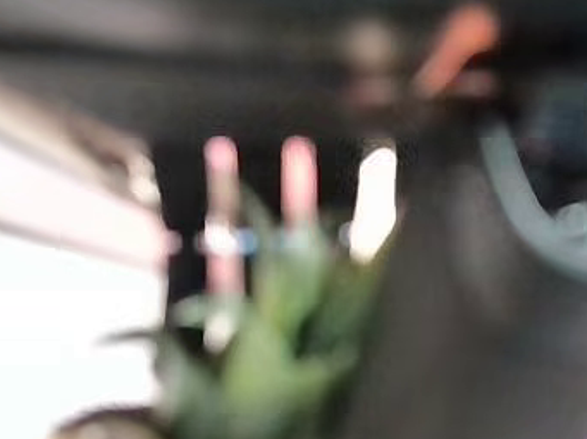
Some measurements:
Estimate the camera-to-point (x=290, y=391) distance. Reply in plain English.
Point (x=290, y=391) sits about 10 cm away.
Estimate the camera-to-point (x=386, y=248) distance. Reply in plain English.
Point (x=386, y=248) sits about 8 cm away.
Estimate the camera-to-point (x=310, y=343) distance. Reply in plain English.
Point (x=310, y=343) sits about 10 cm away.
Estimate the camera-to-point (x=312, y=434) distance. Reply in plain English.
Point (x=312, y=434) sits about 10 cm away.
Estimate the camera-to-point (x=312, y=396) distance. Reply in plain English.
Point (x=312, y=396) sits about 9 cm away.
